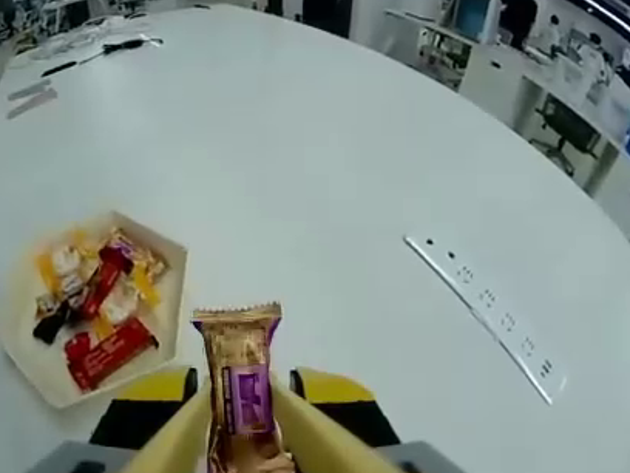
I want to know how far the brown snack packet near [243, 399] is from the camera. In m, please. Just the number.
0.110
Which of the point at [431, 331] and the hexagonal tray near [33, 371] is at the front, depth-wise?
hexagonal tray near [33, 371]
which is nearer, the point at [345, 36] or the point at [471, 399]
point at [471, 399]
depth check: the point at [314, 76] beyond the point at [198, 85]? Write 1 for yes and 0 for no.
1
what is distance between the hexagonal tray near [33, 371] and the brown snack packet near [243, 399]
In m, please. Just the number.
0.239
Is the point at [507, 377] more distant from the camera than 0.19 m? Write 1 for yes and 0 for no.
1
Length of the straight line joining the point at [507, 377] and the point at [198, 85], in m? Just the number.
0.738
